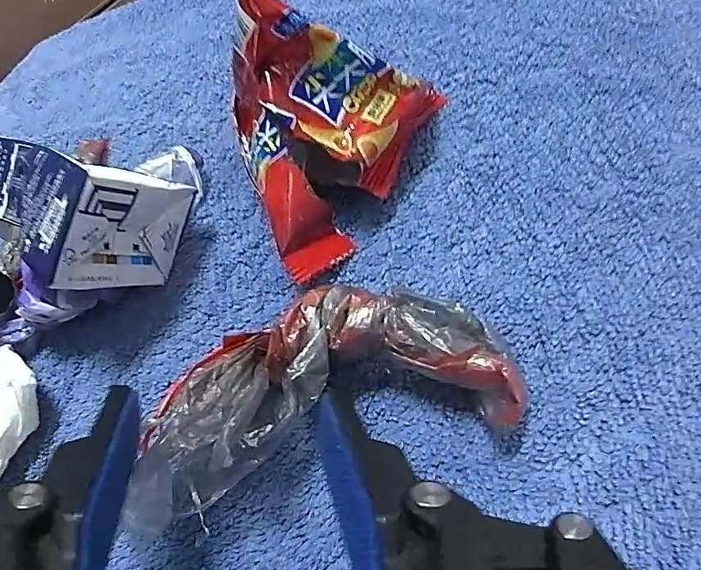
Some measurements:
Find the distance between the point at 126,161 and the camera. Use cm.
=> 22.2
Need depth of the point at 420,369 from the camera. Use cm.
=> 12.1
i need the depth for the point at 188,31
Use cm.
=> 28.1
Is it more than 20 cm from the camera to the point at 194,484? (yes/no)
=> no
